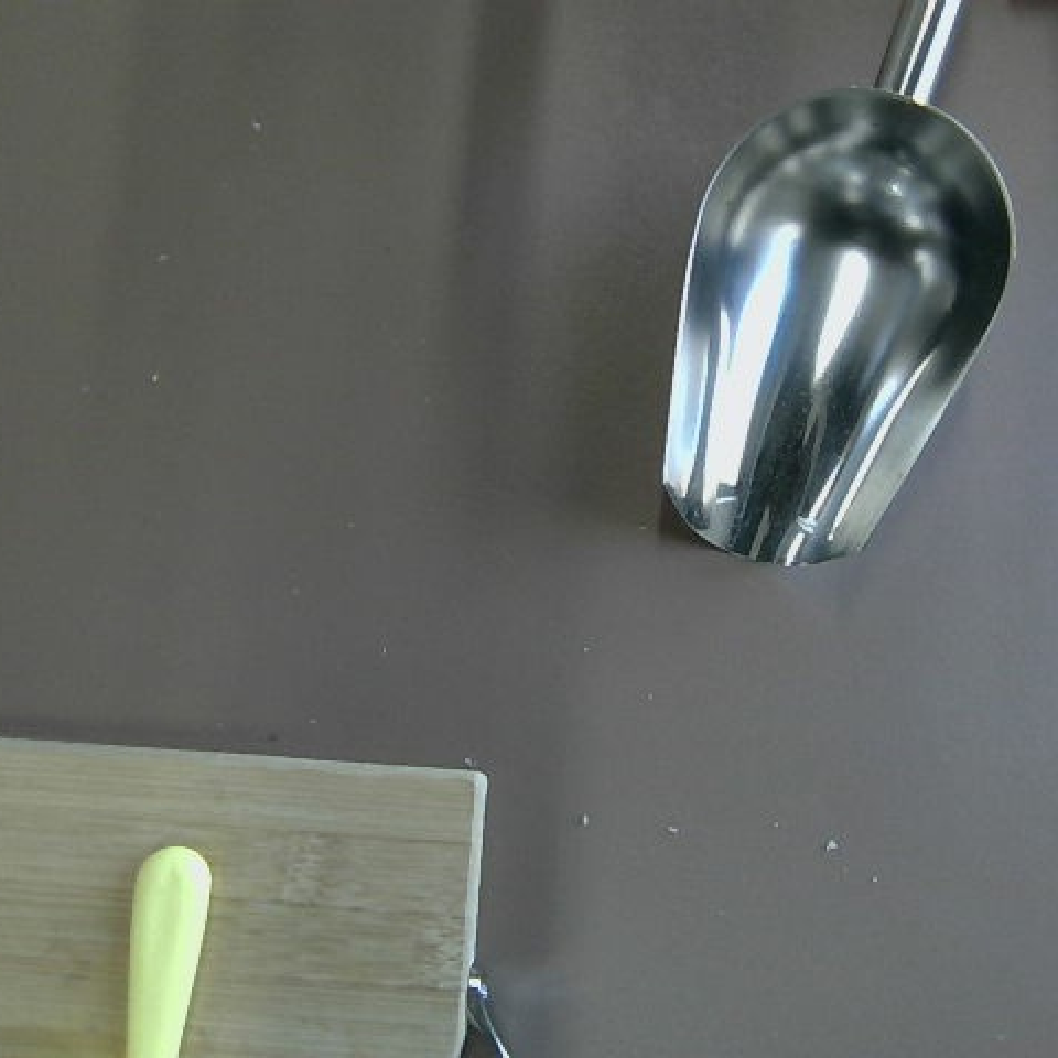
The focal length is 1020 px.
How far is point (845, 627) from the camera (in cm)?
34.1
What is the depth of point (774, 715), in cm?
33.8
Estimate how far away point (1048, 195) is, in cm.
35.4
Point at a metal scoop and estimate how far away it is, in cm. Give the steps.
Position in the image: (854, 225)
Opposite edges: (695, 236), (993, 317)
Span in pixels = √((993 - 695)² + (317 - 236)²) = 309 px
True span ≈ 9.6 cm
Depth = focal length · true span / span in pixels = 1020 · 9.6 / 309 = 31.7 cm
